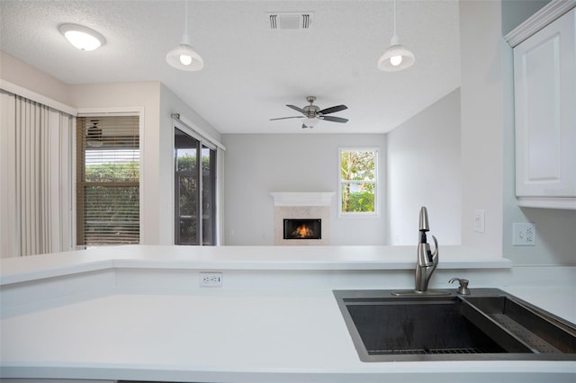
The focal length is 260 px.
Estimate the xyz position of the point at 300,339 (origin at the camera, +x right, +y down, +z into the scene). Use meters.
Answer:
(0.04, 0.47, 0.83)

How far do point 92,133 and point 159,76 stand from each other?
1180 mm

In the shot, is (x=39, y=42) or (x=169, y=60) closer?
(x=169, y=60)

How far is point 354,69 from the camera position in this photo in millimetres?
2887

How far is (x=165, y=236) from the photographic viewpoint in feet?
11.1

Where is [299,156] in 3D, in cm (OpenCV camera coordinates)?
(26, -80, 607)

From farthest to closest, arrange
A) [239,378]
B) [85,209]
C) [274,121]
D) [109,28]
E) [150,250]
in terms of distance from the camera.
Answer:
[274,121] → [85,209] → [109,28] → [150,250] → [239,378]

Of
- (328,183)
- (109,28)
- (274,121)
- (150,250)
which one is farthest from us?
(328,183)

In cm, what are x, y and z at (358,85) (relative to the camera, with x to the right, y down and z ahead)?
(90, -134, 334)

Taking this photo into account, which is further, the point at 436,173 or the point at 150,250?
the point at 436,173

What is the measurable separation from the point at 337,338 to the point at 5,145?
11.4 feet

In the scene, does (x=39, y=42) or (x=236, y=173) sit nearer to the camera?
(x=39, y=42)

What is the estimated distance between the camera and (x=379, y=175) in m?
6.05

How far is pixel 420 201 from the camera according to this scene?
4344 millimetres

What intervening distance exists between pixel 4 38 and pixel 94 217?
6.49ft

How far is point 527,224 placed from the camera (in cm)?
129

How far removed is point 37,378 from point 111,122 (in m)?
3.35

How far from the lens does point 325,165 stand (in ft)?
19.9

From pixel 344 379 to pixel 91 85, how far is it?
164 inches

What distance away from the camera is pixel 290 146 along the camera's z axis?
607cm

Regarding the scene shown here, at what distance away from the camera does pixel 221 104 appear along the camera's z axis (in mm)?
4109

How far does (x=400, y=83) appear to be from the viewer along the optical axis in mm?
3244

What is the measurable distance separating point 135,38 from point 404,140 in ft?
14.6
